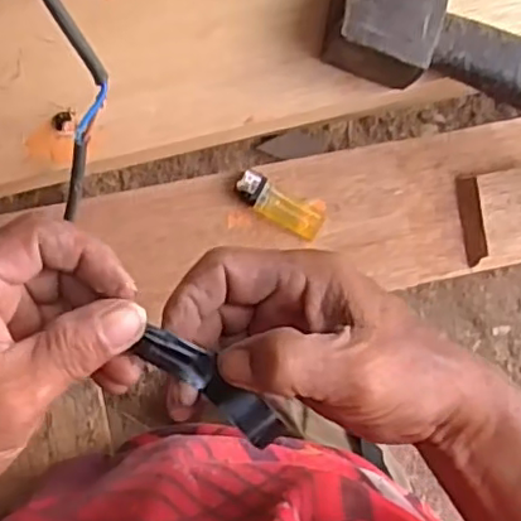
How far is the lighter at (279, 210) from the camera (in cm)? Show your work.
Edge pixels: (235, 182), (321, 229)
True size: about 6.8 cm
Apparent size = sqrt((321 - 235)^2 + (229 - 182)^2) = 98 px
Focal length: about 730 px
Depth = focal length * true size / apparent size = 730 * 6.8 / 98 = 50.7 cm
